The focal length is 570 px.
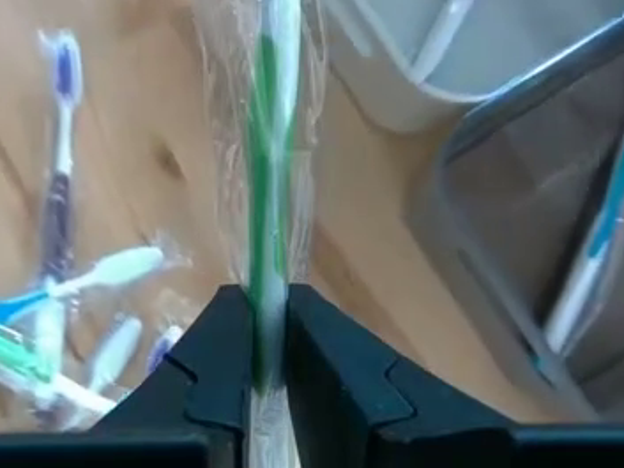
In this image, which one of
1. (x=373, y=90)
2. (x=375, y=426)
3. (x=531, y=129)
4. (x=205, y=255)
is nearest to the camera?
(x=375, y=426)

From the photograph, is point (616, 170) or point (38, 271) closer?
point (38, 271)

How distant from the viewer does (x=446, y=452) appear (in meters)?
0.050

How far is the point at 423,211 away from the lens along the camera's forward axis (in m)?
0.284

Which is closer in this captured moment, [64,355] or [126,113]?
[64,355]

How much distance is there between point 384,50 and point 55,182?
16.4cm

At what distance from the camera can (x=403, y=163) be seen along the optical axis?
0.285 metres

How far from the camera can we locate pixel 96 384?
0.250 m

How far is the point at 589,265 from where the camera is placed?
27.7cm

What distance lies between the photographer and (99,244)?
26.4 cm

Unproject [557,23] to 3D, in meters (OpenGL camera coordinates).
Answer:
(0.116, 0.101, -0.290)

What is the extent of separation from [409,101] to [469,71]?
8.1cm

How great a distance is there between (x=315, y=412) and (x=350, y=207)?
0.202m

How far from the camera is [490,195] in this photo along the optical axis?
0.946 ft

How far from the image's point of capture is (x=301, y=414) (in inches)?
3.53

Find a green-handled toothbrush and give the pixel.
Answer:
[267, 99]

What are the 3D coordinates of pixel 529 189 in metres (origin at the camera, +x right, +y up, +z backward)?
(0.102, 0.021, -0.291)

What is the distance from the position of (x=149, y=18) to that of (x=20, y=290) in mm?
149
